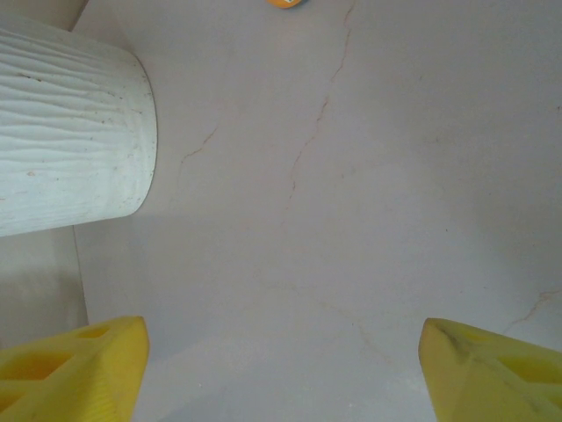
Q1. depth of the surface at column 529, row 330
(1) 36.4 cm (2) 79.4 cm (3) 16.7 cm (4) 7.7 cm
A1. (3) 16.7 cm

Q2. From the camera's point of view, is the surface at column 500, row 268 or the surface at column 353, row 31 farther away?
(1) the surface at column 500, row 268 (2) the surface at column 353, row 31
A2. (2) the surface at column 353, row 31

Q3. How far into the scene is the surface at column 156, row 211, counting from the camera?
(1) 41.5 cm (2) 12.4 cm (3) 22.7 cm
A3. (1) 41.5 cm

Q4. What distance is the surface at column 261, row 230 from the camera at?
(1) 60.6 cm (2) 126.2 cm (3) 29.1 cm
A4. (3) 29.1 cm

